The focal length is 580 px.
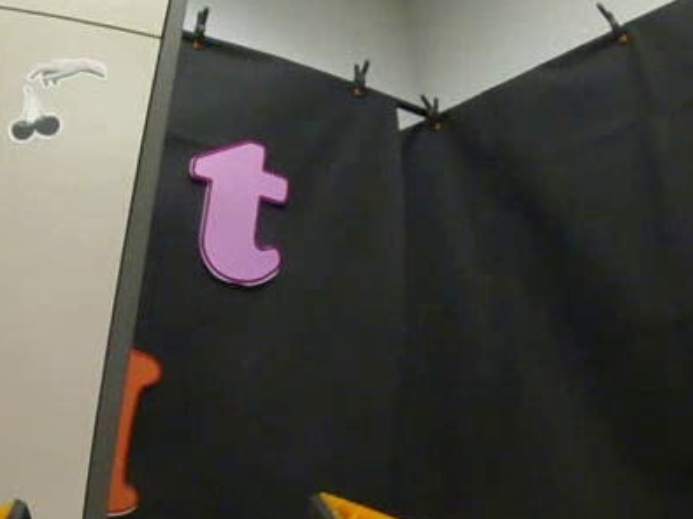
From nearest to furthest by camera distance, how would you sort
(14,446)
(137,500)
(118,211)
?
(14,446) → (118,211) → (137,500)

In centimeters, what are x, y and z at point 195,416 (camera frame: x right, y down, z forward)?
(-21.5, 27.1, 79.0)

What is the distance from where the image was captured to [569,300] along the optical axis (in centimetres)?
83.0

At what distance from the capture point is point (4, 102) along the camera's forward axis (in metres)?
0.347

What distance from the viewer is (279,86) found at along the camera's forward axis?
41.38 inches

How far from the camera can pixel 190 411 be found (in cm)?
78.9

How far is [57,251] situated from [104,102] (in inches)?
5.63

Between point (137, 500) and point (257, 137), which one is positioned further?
point (257, 137)

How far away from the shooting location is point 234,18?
1629mm

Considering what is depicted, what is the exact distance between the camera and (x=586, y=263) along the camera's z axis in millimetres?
817

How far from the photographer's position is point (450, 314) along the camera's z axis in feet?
3.217

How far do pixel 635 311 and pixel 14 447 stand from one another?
30.27 inches

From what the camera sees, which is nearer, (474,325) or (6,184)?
(6,184)

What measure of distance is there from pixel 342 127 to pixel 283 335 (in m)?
0.491

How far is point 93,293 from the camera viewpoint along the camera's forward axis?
35.3 centimetres

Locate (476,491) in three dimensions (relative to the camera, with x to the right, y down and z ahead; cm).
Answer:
(23.3, 40.9, 81.5)

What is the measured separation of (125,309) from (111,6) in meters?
0.307

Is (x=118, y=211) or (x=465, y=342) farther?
(x=465, y=342)

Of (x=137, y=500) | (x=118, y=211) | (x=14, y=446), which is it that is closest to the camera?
(x=14, y=446)

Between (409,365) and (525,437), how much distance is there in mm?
279

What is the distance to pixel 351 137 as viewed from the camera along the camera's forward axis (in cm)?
110.0

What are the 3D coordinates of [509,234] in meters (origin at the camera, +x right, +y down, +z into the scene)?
(0.292, -0.047, 0.960)

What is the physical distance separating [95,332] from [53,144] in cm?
16.2
